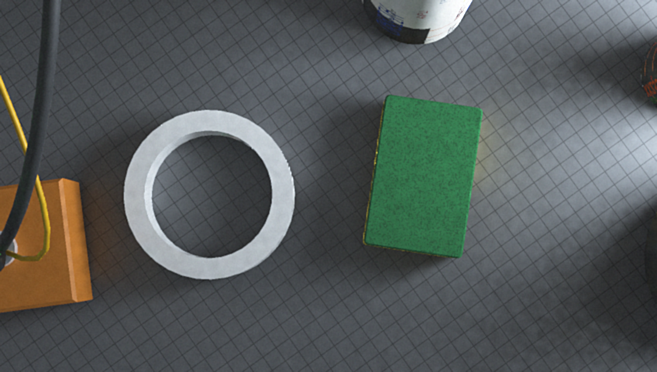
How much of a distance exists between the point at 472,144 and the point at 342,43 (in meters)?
0.106

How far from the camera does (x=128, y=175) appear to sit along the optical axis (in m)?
0.626

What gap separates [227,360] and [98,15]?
0.228 metres

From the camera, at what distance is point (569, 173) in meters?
0.648

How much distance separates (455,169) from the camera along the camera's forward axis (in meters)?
0.618

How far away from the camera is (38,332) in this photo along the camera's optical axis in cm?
64.5

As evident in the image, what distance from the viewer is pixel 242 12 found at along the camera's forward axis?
0.656 metres

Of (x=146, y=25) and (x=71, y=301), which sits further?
(x=146, y=25)

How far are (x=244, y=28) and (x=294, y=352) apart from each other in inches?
7.96

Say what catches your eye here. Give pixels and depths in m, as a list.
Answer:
- sponge (422, 177): 0.618 m

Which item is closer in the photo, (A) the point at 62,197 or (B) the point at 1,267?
(B) the point at 1,267

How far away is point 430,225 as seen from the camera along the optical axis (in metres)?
0.616

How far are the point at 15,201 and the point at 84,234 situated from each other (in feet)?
0.369

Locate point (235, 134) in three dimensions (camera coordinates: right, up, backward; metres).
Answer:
(-0.056, 0.031, -0.627)

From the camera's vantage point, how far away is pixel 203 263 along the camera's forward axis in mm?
623

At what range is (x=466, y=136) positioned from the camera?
61.9 cm

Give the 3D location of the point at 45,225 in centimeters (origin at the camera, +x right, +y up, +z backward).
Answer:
(-14.9, -2.1, -55.3)

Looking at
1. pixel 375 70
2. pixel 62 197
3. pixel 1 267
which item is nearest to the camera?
pixel 1 267
